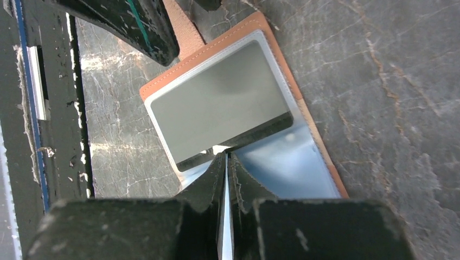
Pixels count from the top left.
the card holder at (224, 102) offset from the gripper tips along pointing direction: 29 millimeters
